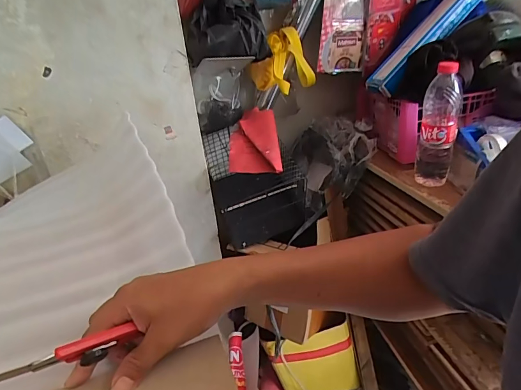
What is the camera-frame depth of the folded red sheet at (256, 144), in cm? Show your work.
Opposite edges: (255, 107), (255, 173)
Physical size parallel to the image plane ~ 14.1 cm
Size in the image = 173 - 107 = 66 px
Focal length ~ 380 px
Distance = focal length * physical size / size in the image = 380 * 14.1 / 66 = 81.2 cm
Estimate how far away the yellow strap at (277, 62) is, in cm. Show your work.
Opposite edges: (281, 27), (306, 87)
Physical size parallel to the image plane ~ 13.8 cm
Size in the image = sqrt((306 - 281)**2 + (87 - 27)**2) = 65 px
Distance = focal length * physical size / size in the image = 380 * 13.8 / 65 = 80.7 cm
